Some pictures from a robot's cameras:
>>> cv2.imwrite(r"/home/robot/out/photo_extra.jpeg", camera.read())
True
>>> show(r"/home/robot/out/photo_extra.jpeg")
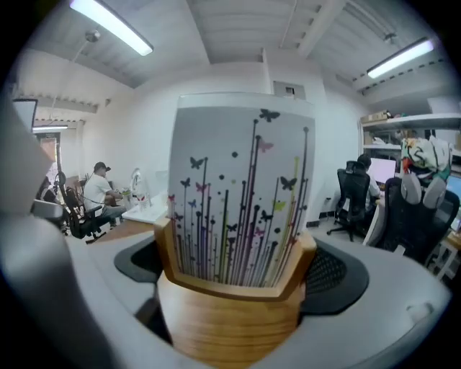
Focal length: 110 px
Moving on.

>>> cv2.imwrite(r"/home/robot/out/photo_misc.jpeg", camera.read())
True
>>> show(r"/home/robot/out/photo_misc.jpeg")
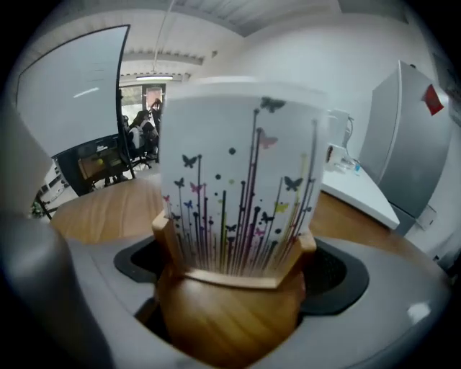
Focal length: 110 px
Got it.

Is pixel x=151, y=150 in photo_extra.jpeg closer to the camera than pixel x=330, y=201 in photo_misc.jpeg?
No
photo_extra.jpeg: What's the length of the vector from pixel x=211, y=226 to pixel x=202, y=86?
About 2.173 meters
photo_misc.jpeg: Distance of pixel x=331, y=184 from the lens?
About 0.225 meters
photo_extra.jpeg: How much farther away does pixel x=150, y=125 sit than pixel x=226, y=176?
About 1.529 meters
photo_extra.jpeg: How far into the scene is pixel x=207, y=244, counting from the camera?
About 0.090 meters
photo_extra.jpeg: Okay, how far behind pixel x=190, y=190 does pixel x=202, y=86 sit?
About 1.349 meters
